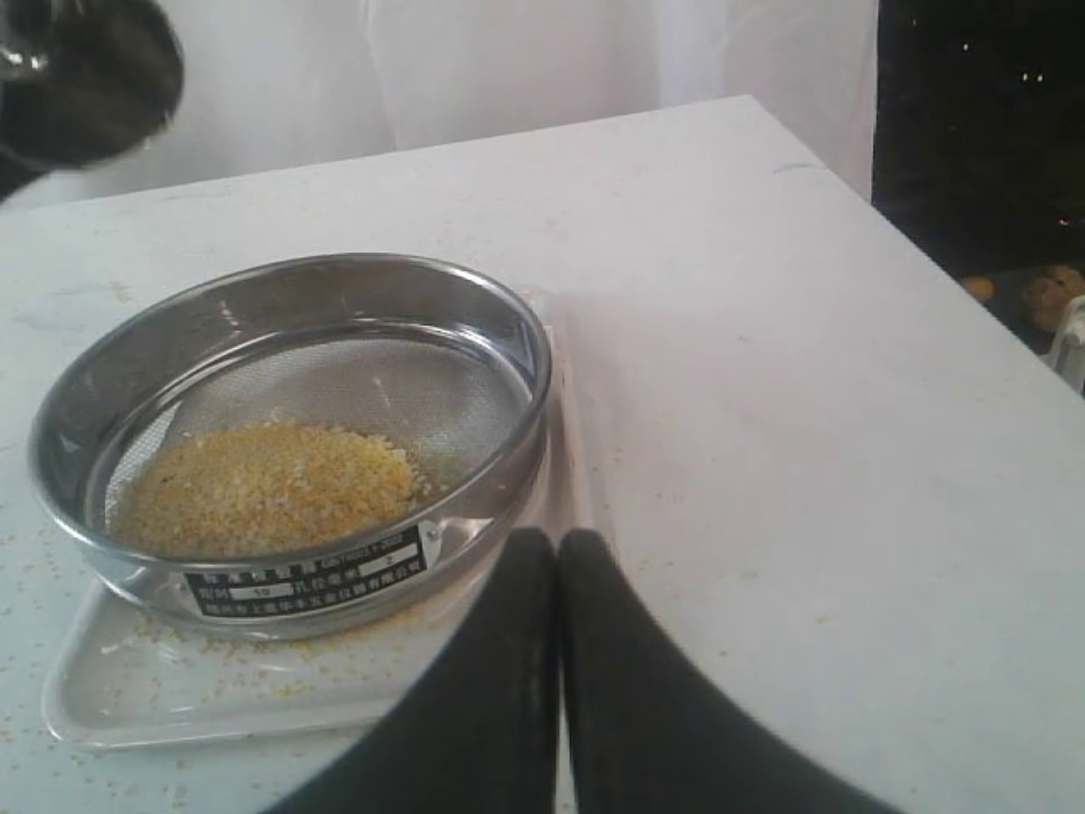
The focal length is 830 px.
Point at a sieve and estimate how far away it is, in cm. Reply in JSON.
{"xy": [416, 351], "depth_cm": 44.3}
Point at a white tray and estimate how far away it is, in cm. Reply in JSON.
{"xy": [133, 679], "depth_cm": 30.4}
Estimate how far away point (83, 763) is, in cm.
28.0
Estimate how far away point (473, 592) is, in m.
0.320
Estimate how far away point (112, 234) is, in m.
0.625
